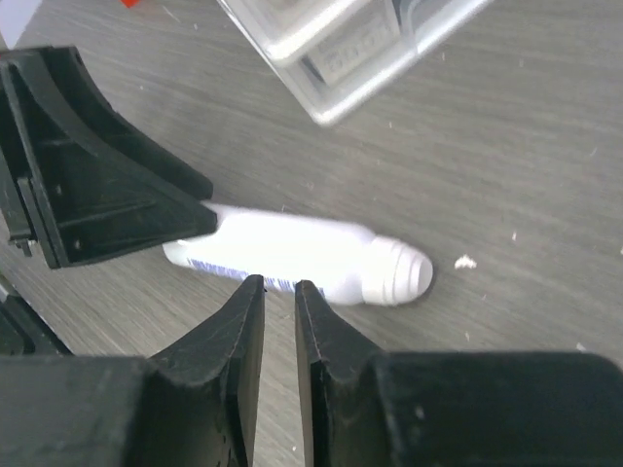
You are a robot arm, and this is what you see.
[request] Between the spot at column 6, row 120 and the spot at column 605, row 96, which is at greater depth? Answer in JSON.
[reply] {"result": "spot at column 605, row 96"}
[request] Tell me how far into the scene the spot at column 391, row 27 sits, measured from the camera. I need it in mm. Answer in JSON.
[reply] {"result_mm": 248}
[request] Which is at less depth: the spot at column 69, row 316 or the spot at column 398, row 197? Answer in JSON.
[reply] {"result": "spot at column 398, row 197"}
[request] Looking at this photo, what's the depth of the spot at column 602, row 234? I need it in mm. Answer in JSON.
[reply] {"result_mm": 204}
